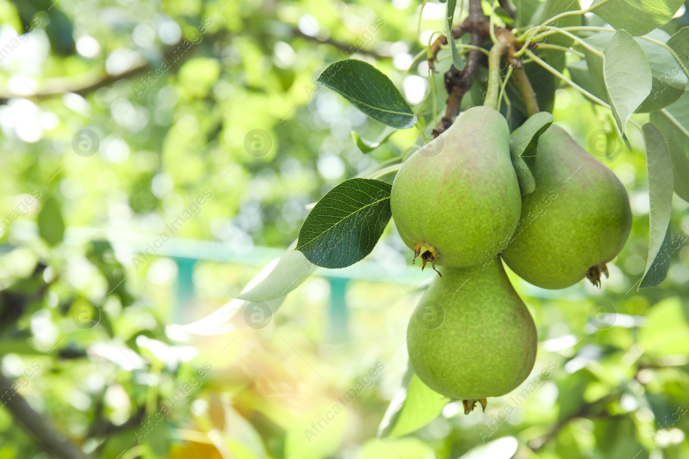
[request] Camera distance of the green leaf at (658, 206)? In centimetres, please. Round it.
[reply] 35 cm.
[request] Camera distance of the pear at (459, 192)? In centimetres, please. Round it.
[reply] 35 cm.
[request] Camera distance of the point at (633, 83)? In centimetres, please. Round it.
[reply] 33 cm.
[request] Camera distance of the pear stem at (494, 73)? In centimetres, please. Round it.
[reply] 40 cm.
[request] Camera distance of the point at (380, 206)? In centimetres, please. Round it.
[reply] 38 cm.
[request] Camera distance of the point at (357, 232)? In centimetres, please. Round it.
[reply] 37 cm.
